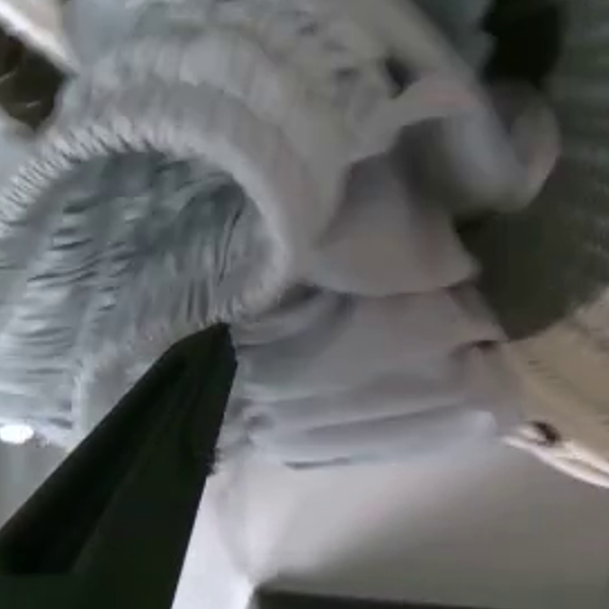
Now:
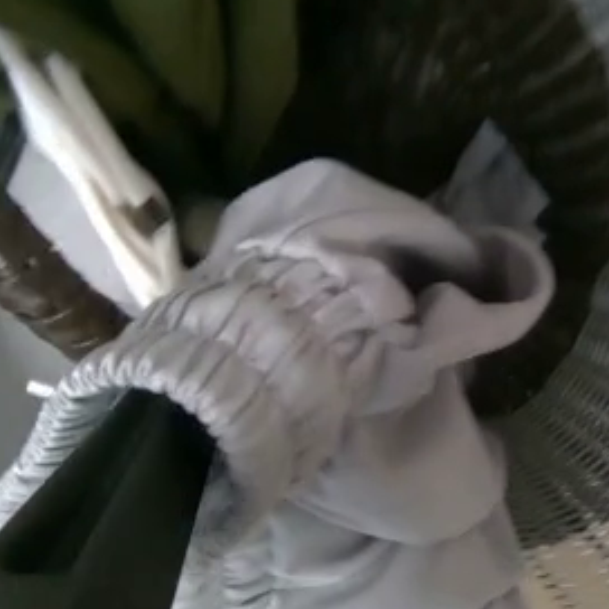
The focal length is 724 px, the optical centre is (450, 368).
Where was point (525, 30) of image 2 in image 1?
out of view
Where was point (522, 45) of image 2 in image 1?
out of view
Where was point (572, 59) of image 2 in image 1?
out of view
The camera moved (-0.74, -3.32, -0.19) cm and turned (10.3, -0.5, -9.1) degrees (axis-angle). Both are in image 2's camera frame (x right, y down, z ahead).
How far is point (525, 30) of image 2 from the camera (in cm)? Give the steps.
In image 1: out of view, so can't triangulate
Depth by eye ≈ 49.9 cm
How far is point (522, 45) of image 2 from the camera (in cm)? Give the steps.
In image 1: out of view, so can't triangulate
Depth by eye ≈ 50.7 cm
